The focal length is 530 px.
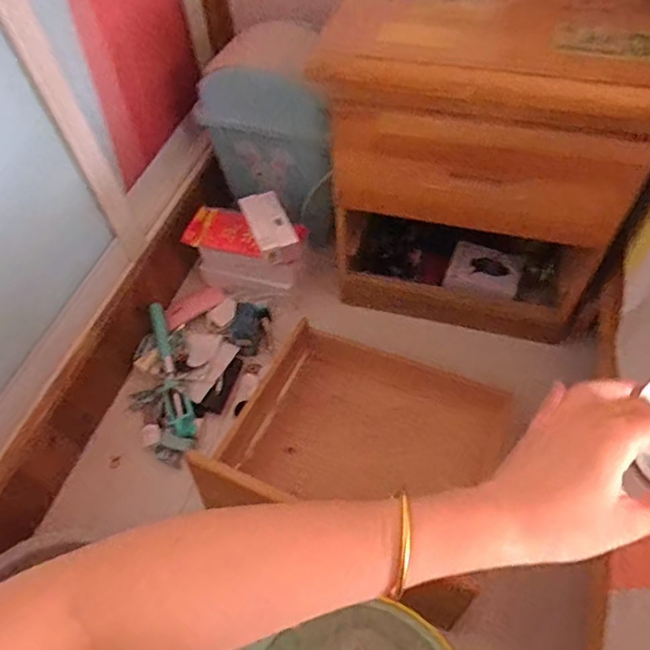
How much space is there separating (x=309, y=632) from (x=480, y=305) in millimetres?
579

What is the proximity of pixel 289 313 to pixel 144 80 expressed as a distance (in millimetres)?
487

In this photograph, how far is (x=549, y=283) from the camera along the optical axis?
0.935 m

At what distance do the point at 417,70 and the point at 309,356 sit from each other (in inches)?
18.31

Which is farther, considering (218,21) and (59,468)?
(218,21)

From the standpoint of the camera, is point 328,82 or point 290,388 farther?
point 290,388

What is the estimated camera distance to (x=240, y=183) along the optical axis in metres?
0.963

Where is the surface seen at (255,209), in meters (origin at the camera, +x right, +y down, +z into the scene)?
(-0.120, -0.200, 0.914)

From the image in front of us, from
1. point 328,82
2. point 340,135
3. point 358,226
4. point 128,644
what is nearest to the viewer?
point 128,644

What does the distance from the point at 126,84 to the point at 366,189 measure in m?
0.480

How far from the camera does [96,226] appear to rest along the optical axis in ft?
2.630

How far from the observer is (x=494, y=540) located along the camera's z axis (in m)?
0.281

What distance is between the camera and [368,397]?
91.9cm

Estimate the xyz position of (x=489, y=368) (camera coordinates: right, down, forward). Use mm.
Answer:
(313, 83, 1003)

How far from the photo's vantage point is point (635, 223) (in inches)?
26.92

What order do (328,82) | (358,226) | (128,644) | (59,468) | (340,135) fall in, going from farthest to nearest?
(358,226) → (59,468) → (340,135) → (328,82) → (128,644)

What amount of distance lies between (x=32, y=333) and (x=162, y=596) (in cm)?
56.6

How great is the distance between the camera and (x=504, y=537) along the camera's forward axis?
0.920ft

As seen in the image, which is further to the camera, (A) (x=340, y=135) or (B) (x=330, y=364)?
(B) (x=330, y=364)

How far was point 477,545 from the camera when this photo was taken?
0.926 ft

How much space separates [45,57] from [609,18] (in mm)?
707

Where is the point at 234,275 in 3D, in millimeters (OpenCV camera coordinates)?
(-165, -91, 965)

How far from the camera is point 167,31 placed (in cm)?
94.6
